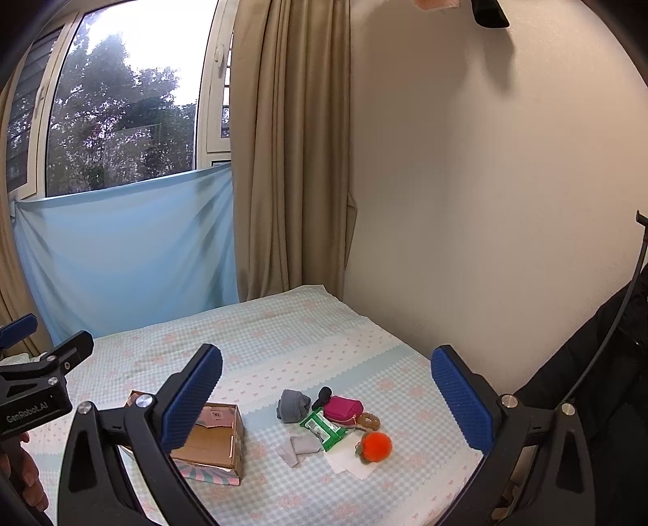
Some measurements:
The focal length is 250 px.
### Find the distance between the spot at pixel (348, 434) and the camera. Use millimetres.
Around 543mm.

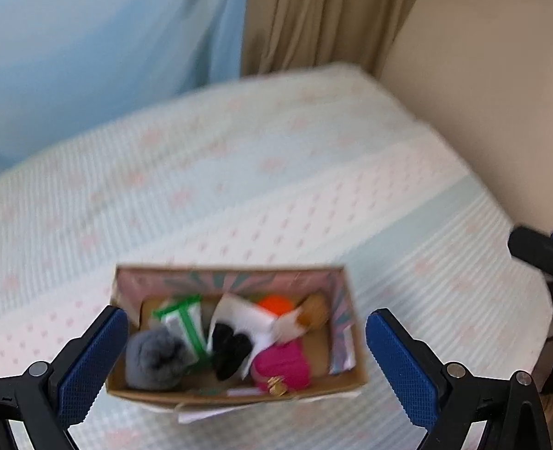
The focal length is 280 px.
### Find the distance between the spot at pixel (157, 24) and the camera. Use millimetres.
Around 629mm.

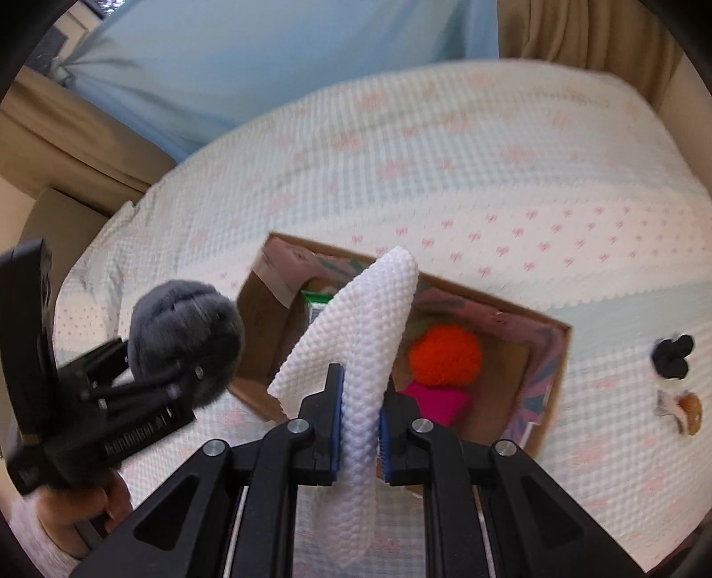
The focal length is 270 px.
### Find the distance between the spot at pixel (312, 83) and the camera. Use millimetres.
Around 612mm.

